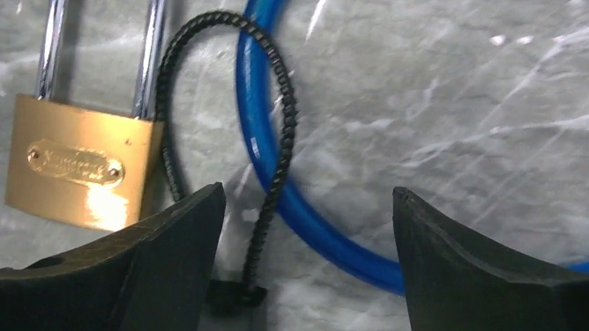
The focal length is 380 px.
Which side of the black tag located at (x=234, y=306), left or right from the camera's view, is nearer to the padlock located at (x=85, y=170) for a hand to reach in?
left

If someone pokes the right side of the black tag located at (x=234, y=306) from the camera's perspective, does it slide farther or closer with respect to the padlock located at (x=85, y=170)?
closer

